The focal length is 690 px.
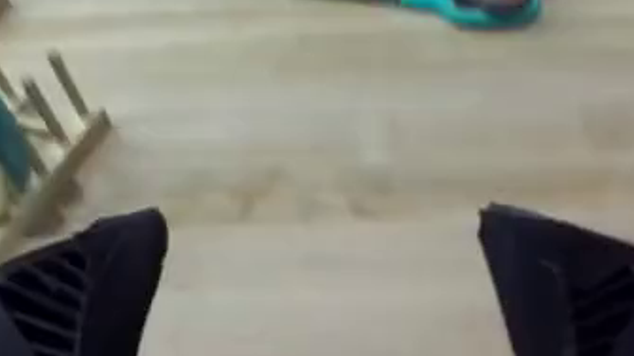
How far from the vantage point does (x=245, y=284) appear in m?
0.40

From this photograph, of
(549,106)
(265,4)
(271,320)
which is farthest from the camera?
(265,4)

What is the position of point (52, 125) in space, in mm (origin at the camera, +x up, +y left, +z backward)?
(34, 174, -455)

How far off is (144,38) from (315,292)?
28.3 cm

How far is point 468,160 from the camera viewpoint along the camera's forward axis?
0.44 meters

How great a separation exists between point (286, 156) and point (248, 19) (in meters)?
0.16

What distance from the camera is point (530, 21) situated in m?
0.52

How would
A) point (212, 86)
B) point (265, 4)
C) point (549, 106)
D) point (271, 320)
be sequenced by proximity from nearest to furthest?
point (271, 320) < point (549, 106) < point (212, 86) < point (265, 4)

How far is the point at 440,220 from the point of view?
412mm

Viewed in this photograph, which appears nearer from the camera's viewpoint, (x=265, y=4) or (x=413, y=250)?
(x=413, y=250)

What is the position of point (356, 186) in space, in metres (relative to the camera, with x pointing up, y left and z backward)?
(-0.005, -0.025, -0.436)

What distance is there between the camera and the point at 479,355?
14.04 inches

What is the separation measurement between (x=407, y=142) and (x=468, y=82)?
70mm

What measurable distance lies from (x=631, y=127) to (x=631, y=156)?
0.081ft

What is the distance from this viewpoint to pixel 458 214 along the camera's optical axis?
41.3 centimetres

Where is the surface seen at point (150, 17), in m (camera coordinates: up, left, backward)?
(0.135, 0.140, -0.581)

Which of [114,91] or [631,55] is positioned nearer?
[631,55]

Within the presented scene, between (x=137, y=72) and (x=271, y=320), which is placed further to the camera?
(x=137, y=72)

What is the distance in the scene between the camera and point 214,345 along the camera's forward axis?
378 mm

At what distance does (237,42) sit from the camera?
544 mm

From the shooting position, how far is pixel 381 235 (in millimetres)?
410

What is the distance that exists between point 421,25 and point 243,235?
0.23 meters

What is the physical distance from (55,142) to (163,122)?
0.243 feet
